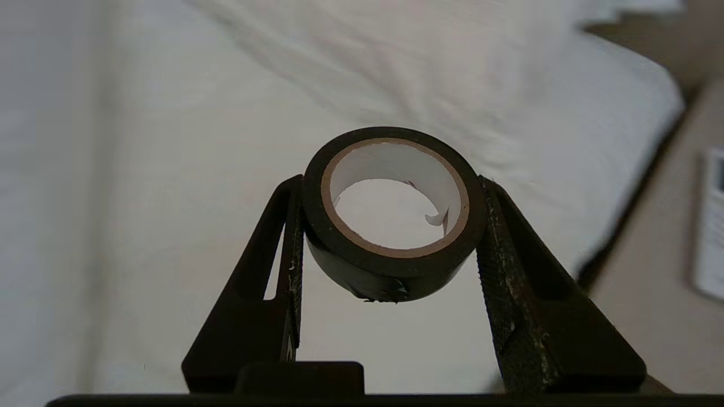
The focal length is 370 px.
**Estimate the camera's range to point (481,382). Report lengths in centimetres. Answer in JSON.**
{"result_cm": 32.8}

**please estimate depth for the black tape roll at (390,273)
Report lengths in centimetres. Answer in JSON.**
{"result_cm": 9.0}

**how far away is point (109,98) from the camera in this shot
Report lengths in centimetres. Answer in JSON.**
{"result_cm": 36.4}

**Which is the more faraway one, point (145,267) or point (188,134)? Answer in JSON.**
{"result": "point (188,134)"}

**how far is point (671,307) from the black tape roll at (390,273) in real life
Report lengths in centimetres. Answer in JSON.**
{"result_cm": 45.5}

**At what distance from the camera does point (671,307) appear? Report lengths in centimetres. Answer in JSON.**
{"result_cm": 39.3}

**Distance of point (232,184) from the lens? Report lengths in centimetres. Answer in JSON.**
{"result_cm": 40.1}

